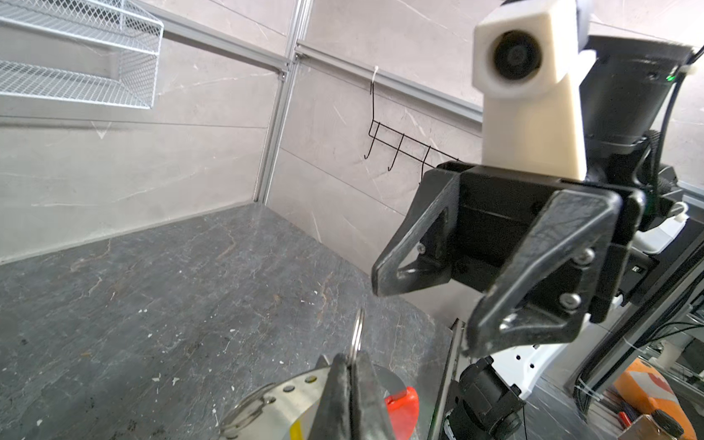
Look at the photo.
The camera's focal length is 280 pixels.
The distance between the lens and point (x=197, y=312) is 517 mm.
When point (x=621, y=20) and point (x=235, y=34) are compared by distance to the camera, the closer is point (x=621, y=20).
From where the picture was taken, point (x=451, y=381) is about 584 mm away.
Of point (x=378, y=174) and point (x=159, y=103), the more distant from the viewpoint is point (x=378, y=174).
